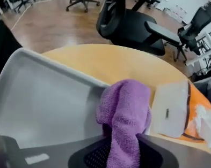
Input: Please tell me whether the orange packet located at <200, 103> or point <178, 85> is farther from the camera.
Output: point <178, 85>
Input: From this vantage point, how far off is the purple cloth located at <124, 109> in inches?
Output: 3.6 inches
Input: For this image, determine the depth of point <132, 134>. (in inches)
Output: 2.9 inches
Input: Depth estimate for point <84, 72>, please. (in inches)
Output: 6.0 inches
